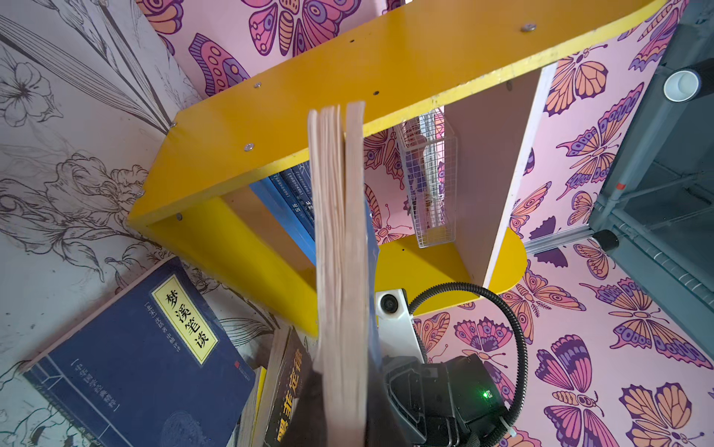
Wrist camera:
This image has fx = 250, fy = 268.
> Which is farther out, the yellow label or the navy book at pixel x=147, y=377? Use a full sentence.
Comparing how far the yellow label and the navy book at pixel x=147, y=377 are from the camera, the farther is the yellow label.
> length the yellow label please
Tell me briefly.
Lengthwise, the yellow label comes in at around 9.1 cm.
